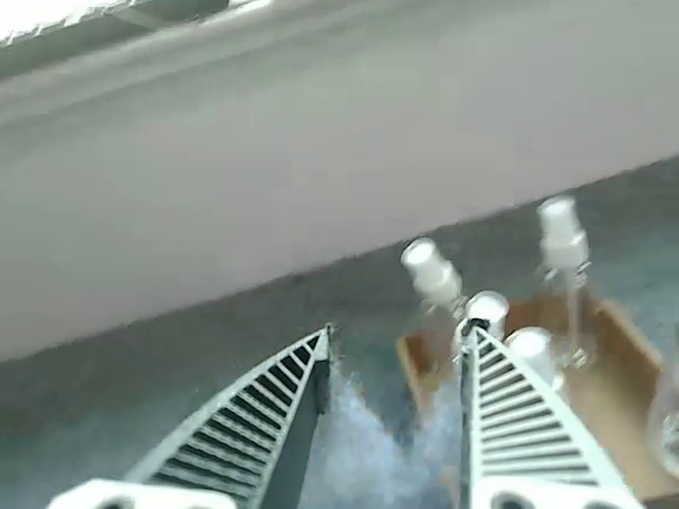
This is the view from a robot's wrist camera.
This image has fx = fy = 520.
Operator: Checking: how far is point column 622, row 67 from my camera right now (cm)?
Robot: approximately 47.0 cm
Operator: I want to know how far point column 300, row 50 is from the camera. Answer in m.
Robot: approximately 0.417 m
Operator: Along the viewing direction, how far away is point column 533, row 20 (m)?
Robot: approximately 0.432 m
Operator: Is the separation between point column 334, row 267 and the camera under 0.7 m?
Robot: yes
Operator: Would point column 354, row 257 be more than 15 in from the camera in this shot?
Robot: yes
